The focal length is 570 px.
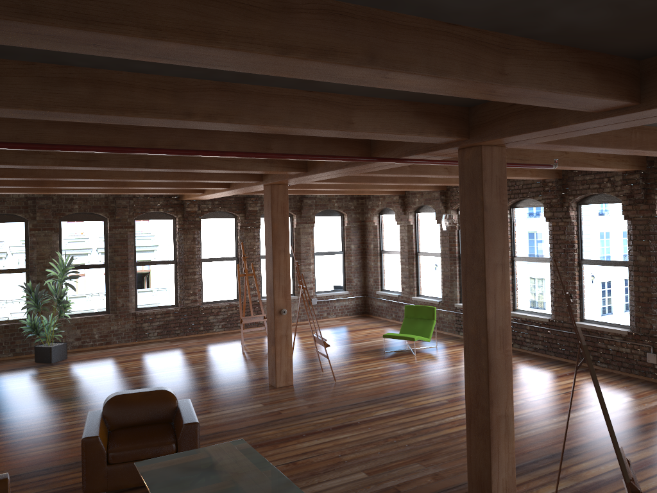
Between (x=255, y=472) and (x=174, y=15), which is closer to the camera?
(x=174, y=15)

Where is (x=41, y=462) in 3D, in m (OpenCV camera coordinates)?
(-3.06, 2.58, 6.06)

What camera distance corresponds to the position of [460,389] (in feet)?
27.1

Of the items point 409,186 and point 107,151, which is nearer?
point 107,151

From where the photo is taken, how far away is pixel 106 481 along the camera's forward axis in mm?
5233

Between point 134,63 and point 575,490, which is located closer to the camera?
point 134,63

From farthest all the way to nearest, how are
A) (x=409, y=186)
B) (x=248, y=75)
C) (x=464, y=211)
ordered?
1. (x=409, y=186)
2. (x=464, y=211)
3. (x=248, y=75)

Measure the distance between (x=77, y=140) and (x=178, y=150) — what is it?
3.03ft

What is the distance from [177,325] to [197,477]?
8722mm

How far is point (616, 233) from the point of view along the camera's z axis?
908 cm

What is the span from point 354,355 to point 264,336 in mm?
2792

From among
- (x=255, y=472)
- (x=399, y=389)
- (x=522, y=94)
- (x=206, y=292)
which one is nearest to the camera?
(x=522, y=94)

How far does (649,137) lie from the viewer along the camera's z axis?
5.96 meters

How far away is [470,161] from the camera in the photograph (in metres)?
4.89

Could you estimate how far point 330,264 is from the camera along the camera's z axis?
584 inches

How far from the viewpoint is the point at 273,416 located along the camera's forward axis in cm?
730

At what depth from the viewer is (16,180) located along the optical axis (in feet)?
27.0

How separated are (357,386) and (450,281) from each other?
14.6 feet

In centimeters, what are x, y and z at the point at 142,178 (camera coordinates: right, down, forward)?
(-252, -56, 769)

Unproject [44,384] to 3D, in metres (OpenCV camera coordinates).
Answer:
(-4.57, 2.65, 9.14)

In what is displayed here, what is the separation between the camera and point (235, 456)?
469cm

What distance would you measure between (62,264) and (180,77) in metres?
8.60

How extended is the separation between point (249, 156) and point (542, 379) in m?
6.36
